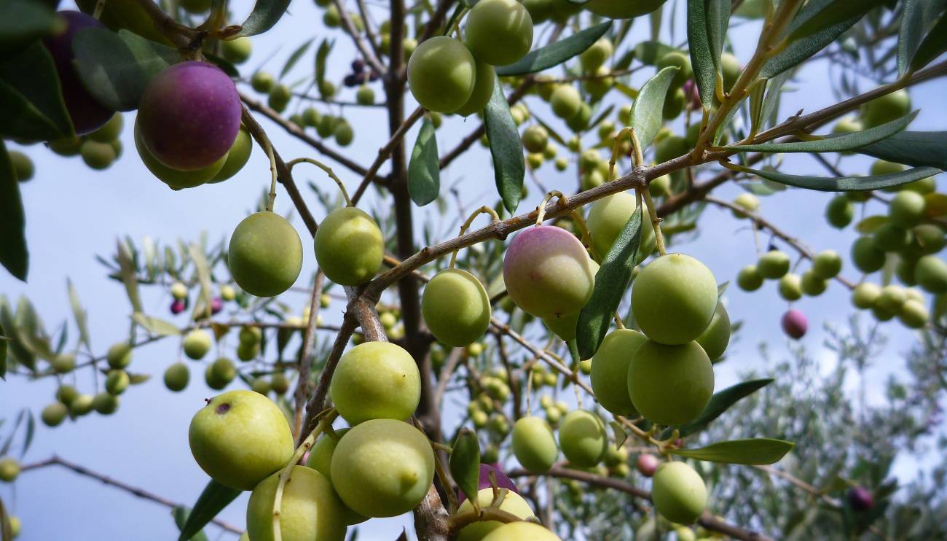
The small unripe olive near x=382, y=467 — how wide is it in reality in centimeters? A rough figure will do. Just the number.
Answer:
2
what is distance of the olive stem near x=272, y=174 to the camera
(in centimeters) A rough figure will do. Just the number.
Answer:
19
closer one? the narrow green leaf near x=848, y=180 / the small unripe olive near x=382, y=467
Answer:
small unripe olive
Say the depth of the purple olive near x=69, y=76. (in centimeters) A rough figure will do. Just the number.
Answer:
16
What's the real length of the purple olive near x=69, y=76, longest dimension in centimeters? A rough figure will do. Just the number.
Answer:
2
